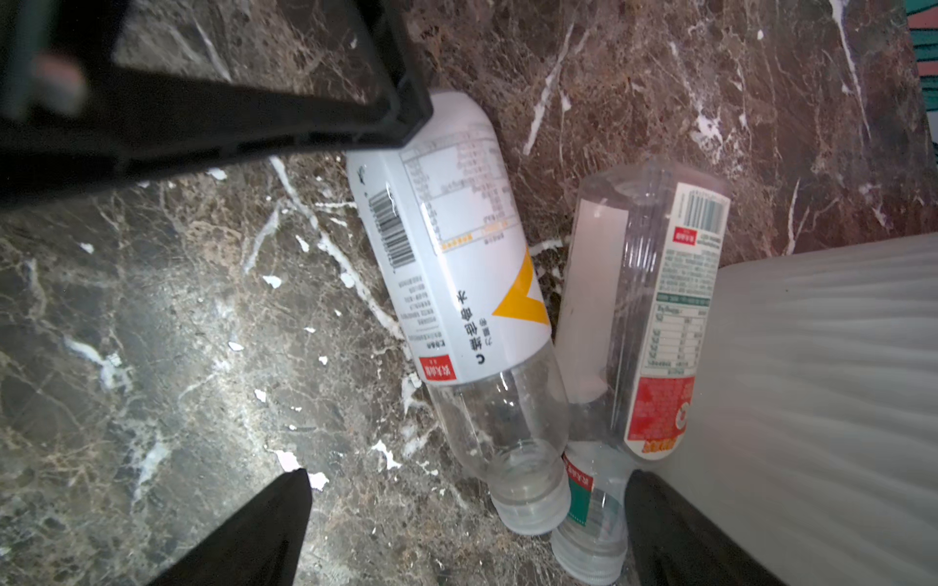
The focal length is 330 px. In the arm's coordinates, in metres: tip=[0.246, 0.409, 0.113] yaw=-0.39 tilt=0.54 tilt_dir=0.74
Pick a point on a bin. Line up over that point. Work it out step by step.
Bin: pixel (812, 380)
Spot straight below the gripper: (419, 399)
Error right in the image ≈ 0.144 m
Error up in the image ≈ 0.023 m
Image right, in the arm's axes = (cos(yaw), sin(yaw)) = (cos(-0.39), sin(-0.39)) = (0.925, -0.380)
Image up, in the arm's axes = (-sin(yaw), cos(yaw)) = (0.380, 0.925)
Move = error right × image right + error up × image up = 0.144 × (0.925, -0.380) + 0.023 × (0.380, 0.925) = (0.142, -0.033) m
Goal = tip + move = (0.246, 0.409) + (0.142, -0.033) = (0.388, 0.376) m
Distance to move = √(0.142² + (-0.033)²) = 0.146 m
Lined up before the move (within 0.02 m)? 0.146 ≥ 0.02, so no
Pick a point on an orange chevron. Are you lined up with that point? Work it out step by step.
Orange chevron: pixel (526, 301)
Spot straight below the gripper: (419, 399)
Error right in the image ≈ 0.035 m
Error up in the image ≈ 0.051 m
Image right, in the arm's axes = (cos(yaw), sin(yaw)) = (cos(-0.39), sin(-0.39)) = (0.925, -0.380)
Image up, in the arm's axes = (-sin(yaw), cos(yaw)) = (0.380, 0.925)
Move = error right × image right + error up × image up = 0.035 × (0.925, -0.380) + 0.051 × (0.380, 0.925) = (0.052, 0.034) m
Goal = tip + move = (0.246, 0.409) + (0.052, 0.034) = (0.298, 0.443) m
Distance to move = √(0.052² + 0.034²) = 0.062 m
Lined up (within 0.02 m)? 0.062 ≥ 0.02, so no
